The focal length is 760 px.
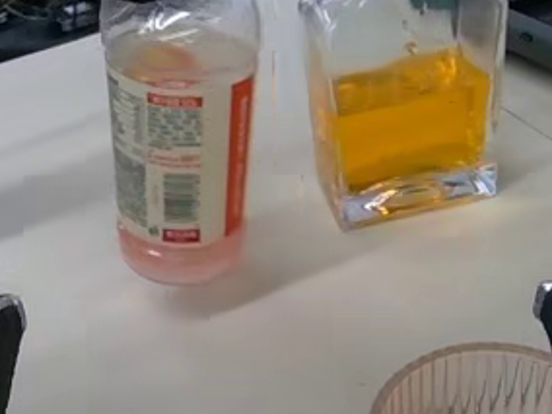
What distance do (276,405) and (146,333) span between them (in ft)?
0.27

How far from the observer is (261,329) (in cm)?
36.7

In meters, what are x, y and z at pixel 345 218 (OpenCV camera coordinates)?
(0.036, 0.007, 0.417)

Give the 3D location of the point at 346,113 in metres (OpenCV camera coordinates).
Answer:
(0.034, -0.046, 0.389)

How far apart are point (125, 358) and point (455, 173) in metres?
0.20

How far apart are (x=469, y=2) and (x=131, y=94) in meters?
0.17

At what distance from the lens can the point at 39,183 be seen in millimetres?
493

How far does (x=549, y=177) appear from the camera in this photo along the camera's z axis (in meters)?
0.45

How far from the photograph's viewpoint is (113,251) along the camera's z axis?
426 mm

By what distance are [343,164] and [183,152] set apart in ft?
0.36

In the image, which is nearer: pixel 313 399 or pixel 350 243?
pixel 313 399

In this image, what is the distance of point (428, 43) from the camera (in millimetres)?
383

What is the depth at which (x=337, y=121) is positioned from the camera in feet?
1.28

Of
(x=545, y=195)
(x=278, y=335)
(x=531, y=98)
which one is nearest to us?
(x=278, y=335)

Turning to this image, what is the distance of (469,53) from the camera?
1.260 ft

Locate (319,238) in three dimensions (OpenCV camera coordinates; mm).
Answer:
(23, 17, 420)

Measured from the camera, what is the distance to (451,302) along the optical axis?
0.37 metres

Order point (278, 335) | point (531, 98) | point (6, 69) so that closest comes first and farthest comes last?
point (278, 335) < point (531, 98) < point (6, 69)

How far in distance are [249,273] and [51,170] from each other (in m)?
0.18

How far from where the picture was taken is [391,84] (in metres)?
0.39

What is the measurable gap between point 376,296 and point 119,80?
163mm

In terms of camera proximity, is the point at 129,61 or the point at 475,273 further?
the point at 475,273
